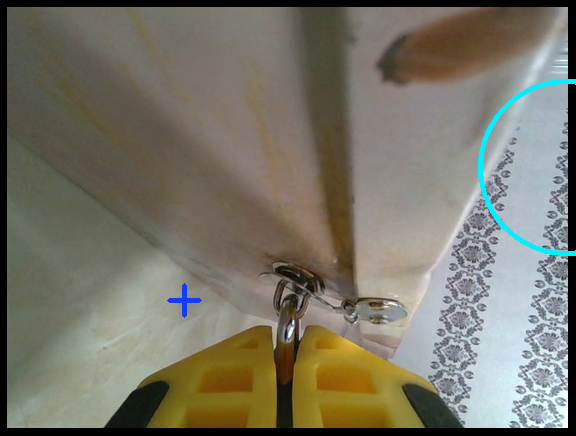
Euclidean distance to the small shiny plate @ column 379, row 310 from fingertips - 3 cm
